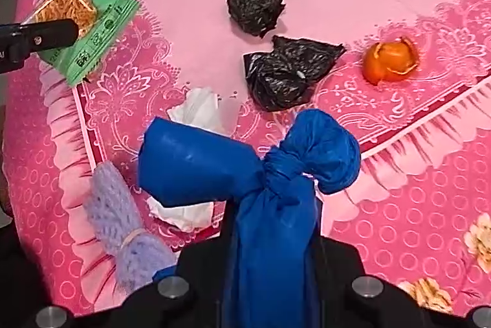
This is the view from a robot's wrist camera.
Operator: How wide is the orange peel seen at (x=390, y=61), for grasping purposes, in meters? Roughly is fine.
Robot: about 0.04 meters
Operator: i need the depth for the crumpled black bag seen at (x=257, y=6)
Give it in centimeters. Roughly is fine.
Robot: about 44 centimeters
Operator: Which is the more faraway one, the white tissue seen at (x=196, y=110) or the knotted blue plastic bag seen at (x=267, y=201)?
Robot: the white tissue
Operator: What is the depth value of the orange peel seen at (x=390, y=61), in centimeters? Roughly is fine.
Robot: about 40 centimeters
